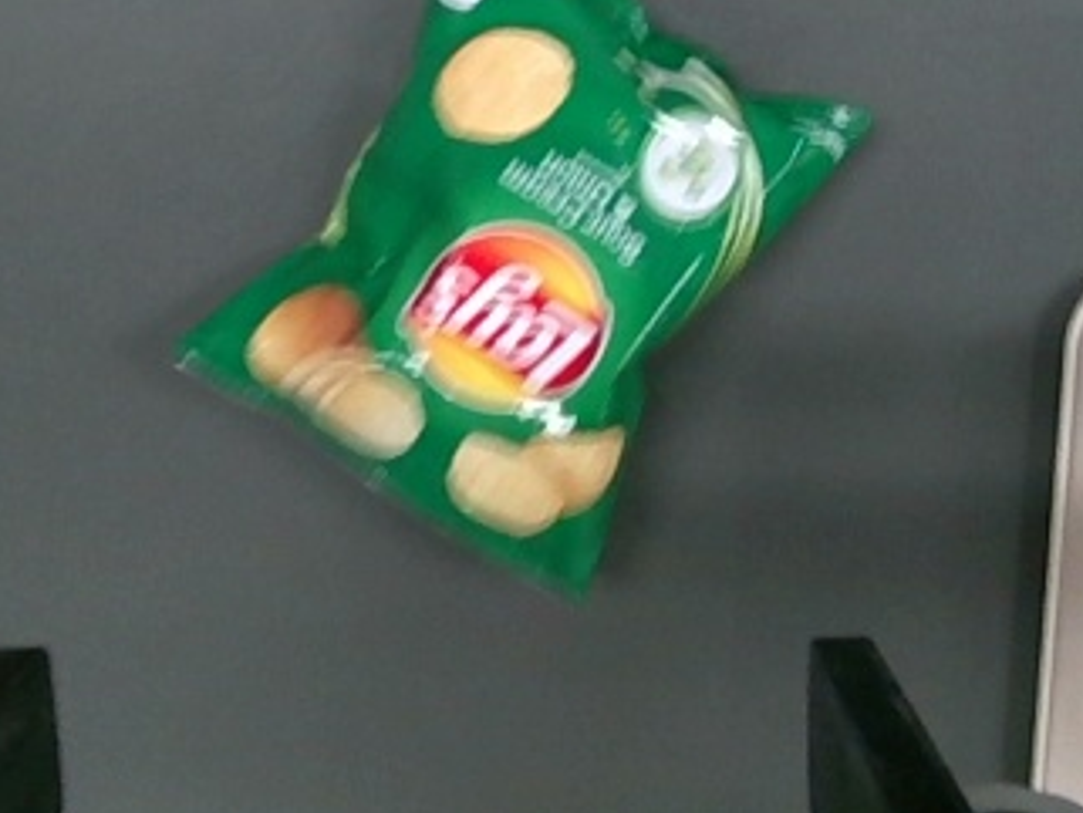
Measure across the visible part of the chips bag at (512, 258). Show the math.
Real span ≈ 18.3 cm
Opposite edges: (375, 481), (654, 31)
Span in pixels = √((654 − 375)² + (481 − 31)²) = 529 px
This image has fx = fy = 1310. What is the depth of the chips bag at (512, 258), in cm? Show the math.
Depth = focal length × real span / span in pixels = 1310 × 18.3 / 529 = 45.3 cm
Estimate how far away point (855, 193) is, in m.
0.503
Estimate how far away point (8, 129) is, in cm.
49.8
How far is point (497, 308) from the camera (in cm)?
42.5
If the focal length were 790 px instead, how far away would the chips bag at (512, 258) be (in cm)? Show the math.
Depth = focal length × real span / span in pixels = 790 × 18.3 / 529 = 27.3 cm
